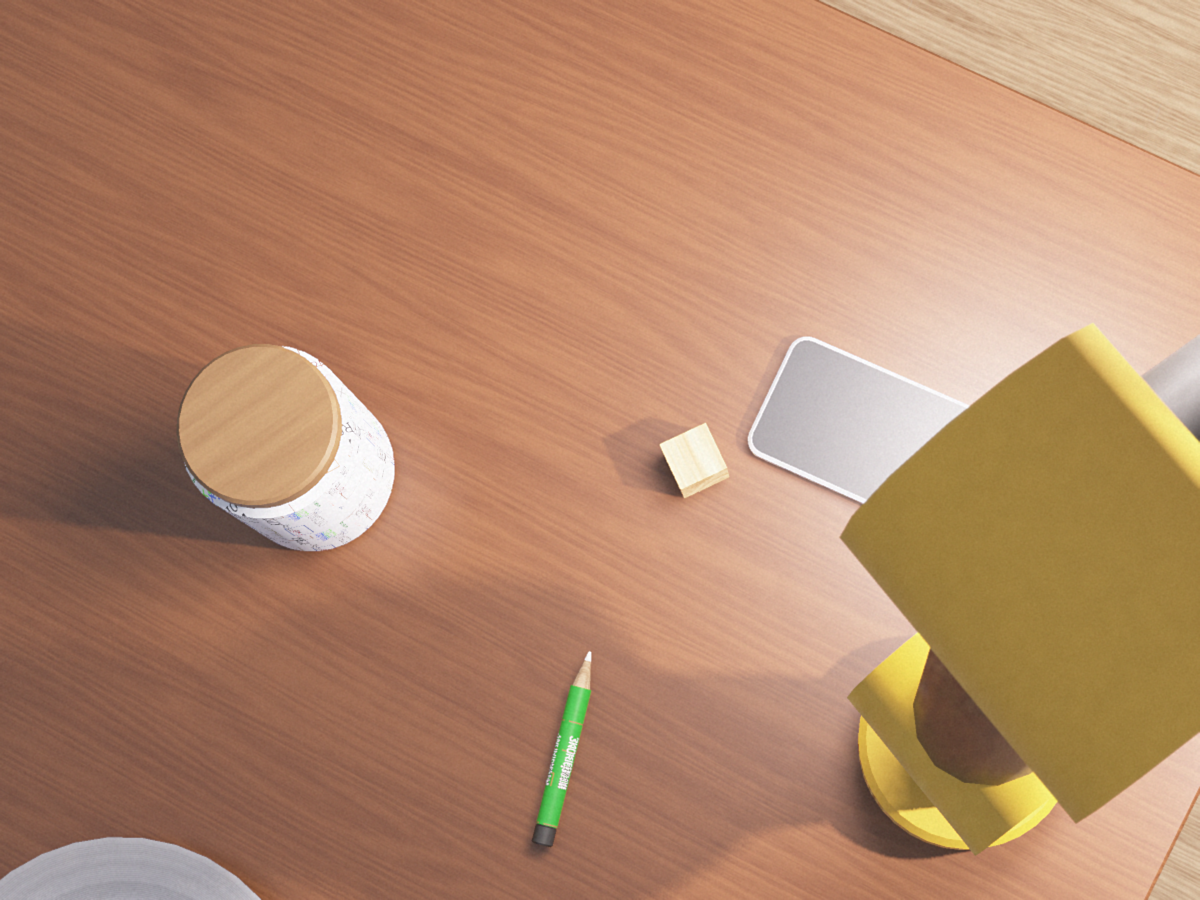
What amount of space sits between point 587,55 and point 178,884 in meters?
0.515

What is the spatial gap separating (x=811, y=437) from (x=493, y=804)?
0.862 ft

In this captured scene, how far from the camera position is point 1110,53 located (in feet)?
6.913

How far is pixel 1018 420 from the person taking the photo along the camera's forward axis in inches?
21.00

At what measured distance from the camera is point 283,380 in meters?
1.142

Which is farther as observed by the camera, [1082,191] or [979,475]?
[1082,191]

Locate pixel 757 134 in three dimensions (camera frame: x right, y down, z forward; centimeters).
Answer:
(8.9, -17.8, 128.4)

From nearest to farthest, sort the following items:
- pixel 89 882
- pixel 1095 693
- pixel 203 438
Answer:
pixel 1095 693 → pixel 203 438 → pixel 89 882

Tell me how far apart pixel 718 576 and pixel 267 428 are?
0.864 ft

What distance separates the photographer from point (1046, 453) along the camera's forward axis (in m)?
0.531

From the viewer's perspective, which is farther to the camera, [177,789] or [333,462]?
[177,789]

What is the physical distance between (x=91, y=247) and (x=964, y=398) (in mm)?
505

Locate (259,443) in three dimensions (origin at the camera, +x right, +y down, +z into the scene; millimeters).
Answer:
(-170, -3, 1137)

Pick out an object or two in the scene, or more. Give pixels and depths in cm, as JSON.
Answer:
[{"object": "marker", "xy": [563, 757], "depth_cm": 121.5}, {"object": "cube", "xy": [694, 460], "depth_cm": 122.3}]

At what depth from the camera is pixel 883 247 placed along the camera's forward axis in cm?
126.4

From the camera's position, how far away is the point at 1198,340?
1.965 feet

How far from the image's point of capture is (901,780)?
3.844 ft

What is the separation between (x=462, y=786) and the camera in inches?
48.40
